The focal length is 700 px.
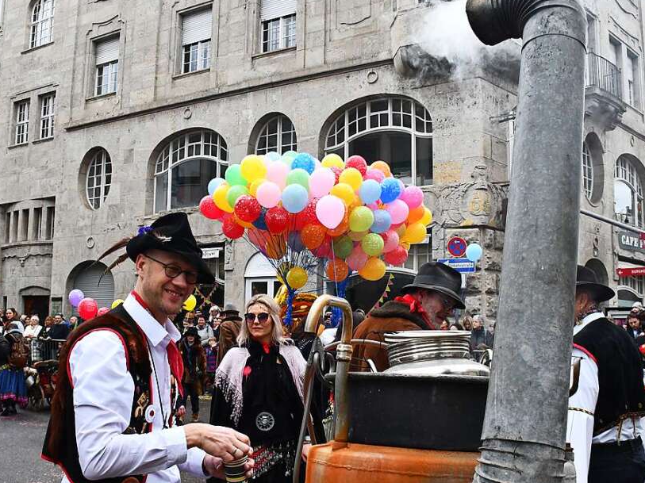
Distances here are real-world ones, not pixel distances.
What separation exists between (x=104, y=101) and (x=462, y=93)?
1251 cm

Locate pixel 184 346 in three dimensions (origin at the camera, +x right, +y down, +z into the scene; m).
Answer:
(-2.48, 1.89, 12.54)

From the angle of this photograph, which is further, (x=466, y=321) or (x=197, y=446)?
(x=466, y=321)

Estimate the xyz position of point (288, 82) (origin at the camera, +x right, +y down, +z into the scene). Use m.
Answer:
(-0.92, -4.27, 18.89)

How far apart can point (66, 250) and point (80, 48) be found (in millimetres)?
6961

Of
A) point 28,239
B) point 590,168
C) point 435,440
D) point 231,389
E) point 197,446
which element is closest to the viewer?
point 435,440

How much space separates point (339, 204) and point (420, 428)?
5.96 meters

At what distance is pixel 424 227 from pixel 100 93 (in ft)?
57.6

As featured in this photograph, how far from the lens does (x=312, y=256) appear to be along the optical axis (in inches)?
361

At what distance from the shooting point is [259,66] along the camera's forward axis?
64.5ft

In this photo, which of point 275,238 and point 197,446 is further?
point 275,238

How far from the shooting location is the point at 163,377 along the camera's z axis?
2678mm

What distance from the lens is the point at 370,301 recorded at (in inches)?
618

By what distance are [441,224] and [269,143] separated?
593 cm

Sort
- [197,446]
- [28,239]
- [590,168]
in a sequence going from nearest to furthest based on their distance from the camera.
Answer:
[197,446] → [590,168] → [28,239]

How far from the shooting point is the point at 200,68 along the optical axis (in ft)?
69.8

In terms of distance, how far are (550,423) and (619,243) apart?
785 inches

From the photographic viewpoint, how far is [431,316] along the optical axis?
4.58 metres

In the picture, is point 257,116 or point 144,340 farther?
point 257,116

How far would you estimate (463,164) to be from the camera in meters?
16.1

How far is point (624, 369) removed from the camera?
160 inches

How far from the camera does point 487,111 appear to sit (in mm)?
16091

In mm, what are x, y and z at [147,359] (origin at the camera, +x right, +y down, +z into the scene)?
(-633, 427, 2521)
